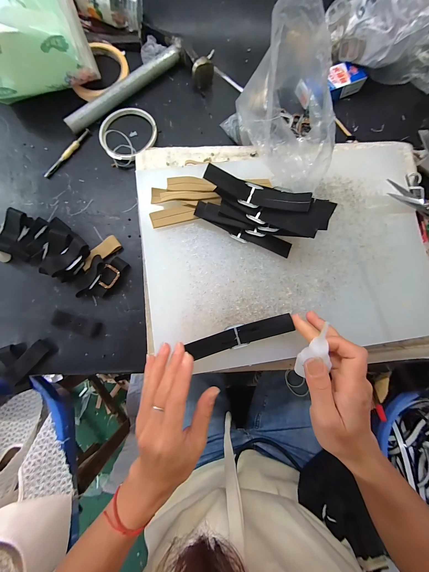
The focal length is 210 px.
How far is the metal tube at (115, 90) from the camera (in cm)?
32.1
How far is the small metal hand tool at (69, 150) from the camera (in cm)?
31.3
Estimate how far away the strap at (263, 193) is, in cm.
24.8
